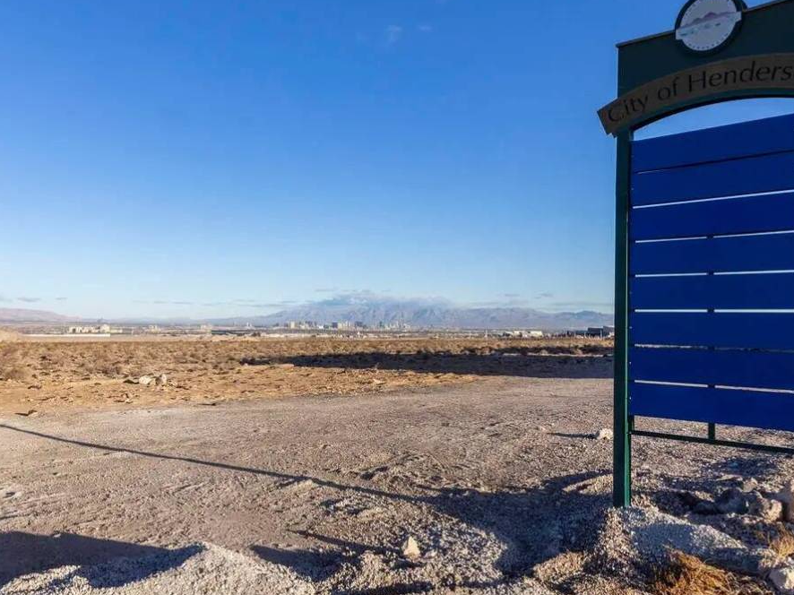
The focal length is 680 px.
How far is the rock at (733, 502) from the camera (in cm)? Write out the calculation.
Opposite edges: (714, 501), (747, 501)
Actual span: about 28.6 cm
Span in the image = 747 - 714 = 33 px
Depth = focal length * actual span / span in the image = 680 * 28.6 / 33 = 589.3 cm
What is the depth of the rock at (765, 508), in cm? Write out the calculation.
Opposite edges: (748, 503), (782, 517)
Actual span: about 30.8 cm
Span in the image = sqrt((782 - 748)^2 + (517 - 503)^2) = 37 px
Depth = focal length * actual span / span in the image = 680 * 30.8 / 37 = 566.1 cm
